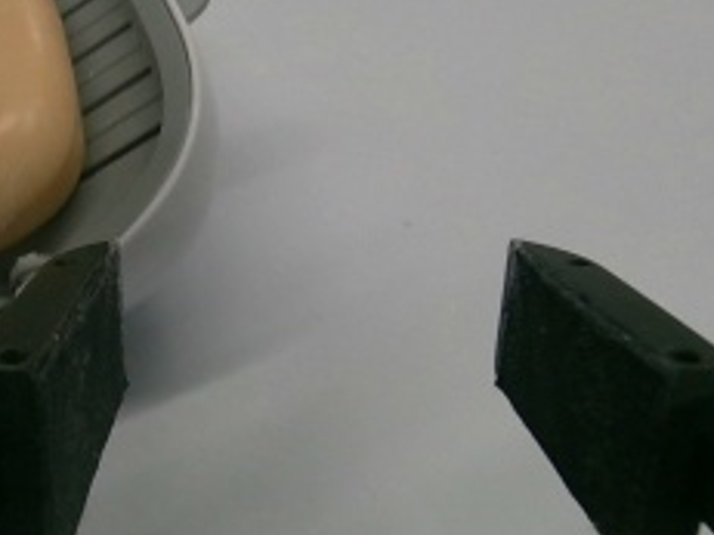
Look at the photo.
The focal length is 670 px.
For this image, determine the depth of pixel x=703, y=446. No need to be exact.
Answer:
3 in.
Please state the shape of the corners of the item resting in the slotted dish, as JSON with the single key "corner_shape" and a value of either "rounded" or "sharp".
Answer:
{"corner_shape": "rounded"}
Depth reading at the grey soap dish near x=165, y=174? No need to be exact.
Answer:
5 in.
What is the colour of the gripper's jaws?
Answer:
Black
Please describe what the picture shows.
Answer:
The picture shows two dark gripper jaws held open above a plain pale surface, with part of a grey slotted dish holding a smooth, peach-coloured object at the upper left.
